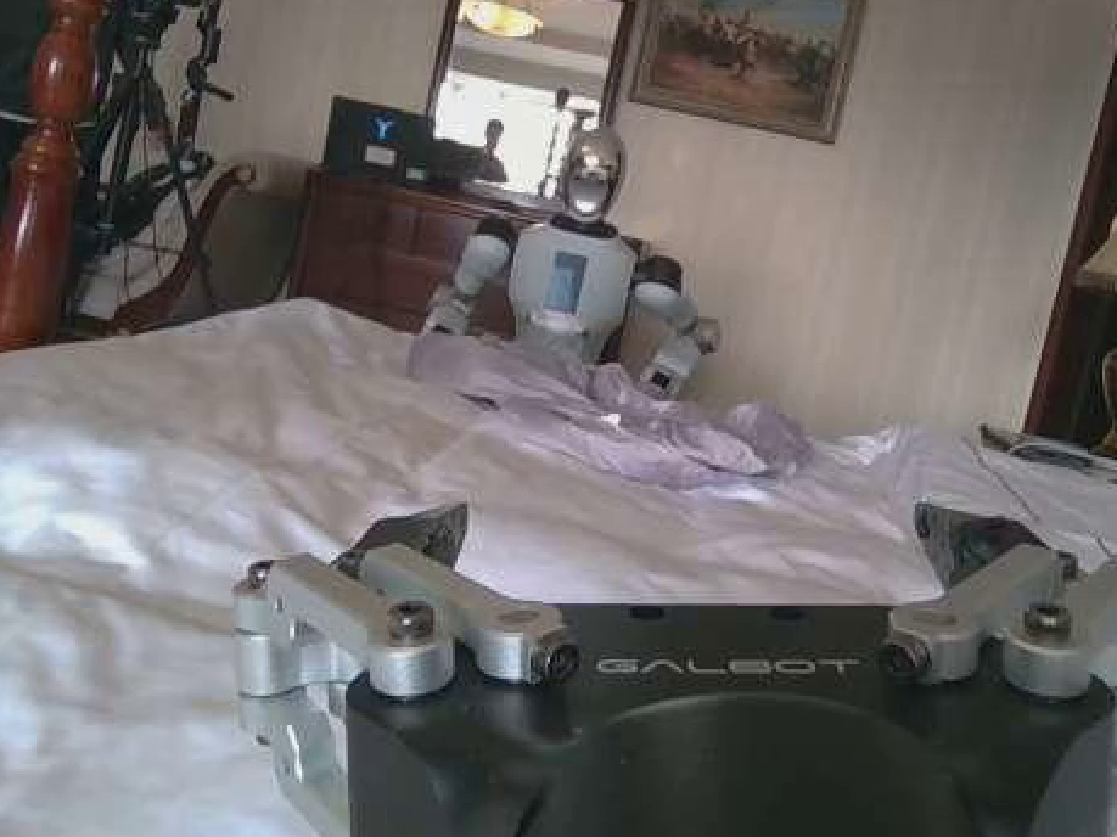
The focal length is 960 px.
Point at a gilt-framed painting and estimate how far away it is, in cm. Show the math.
Pixel: (748, 42)
Edges: (645, 20), (849, 64)
Apparent size = √((849 − 645)² + (64 − 20)²) = 209 px
Real size ≈ 79.4 cm
Depth = focal length × real size ÷ apparent size = 960 × 79.4 ÷ 209 = 364.7 cm
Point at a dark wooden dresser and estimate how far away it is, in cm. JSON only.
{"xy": [375, 242], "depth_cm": 323.3}
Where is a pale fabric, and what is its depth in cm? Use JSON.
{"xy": [83, 492], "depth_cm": 68.7}
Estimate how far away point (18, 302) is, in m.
1.364
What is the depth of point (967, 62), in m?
3.594
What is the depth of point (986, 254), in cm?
363.2
